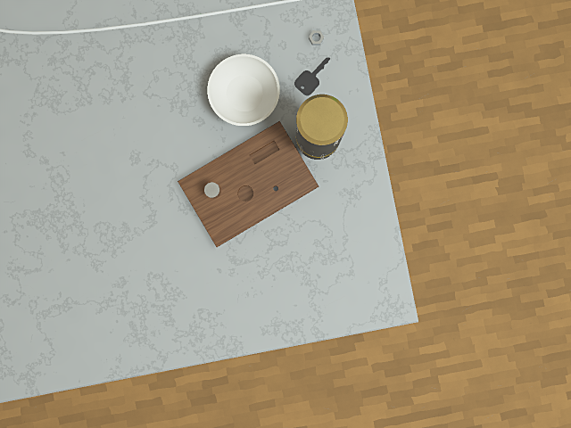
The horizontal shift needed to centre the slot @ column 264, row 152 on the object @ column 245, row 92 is 76 millimeters.
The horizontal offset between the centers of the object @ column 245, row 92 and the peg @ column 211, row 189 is 124 millimeters.
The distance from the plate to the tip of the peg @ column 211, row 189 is 19 millimeters.
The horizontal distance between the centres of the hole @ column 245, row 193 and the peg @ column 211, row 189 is 38 millimeters.
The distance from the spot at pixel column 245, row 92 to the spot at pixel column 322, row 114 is 162 millimeters.
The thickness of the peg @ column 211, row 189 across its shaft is 18 millimeters.
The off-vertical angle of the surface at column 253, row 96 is 90 deg.
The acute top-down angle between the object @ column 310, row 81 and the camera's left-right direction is 48 deg.
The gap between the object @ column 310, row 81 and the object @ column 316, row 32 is 17 millimeters.
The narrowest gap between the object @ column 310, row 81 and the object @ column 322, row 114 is 27 millimeters.
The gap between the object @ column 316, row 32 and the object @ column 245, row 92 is 61 millimeters.
